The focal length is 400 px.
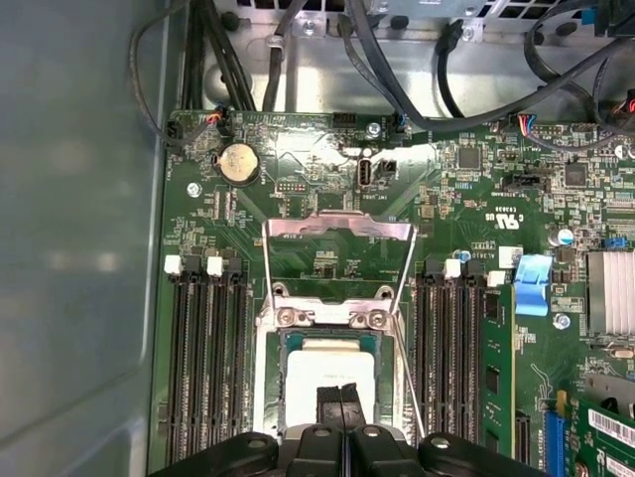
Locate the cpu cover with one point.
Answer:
[337,227]

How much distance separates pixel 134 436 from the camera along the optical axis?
191 mm

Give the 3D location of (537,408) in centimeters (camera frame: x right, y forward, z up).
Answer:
(11.4, 20.0, -8.5)

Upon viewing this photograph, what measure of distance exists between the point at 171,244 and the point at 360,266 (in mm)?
100

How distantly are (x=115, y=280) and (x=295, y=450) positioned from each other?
109mm

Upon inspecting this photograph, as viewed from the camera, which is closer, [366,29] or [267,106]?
[366,29]

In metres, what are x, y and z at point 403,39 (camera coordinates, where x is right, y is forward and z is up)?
(0.052, 0.231, 0.120)

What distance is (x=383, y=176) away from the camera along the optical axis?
20.9 cm

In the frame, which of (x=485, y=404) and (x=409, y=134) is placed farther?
(x=409, y=134)

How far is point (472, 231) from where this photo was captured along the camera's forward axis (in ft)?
0.682

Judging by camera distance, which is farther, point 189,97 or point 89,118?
point 189,97

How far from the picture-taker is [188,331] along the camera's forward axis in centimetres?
20.1

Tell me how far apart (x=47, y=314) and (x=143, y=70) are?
121 mm

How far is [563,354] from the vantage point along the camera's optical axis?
203 millimetres

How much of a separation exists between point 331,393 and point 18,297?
10.6 cm

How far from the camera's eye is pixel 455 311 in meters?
0.200

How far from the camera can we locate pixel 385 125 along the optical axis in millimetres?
212

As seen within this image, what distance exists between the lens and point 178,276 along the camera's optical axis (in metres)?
0.190
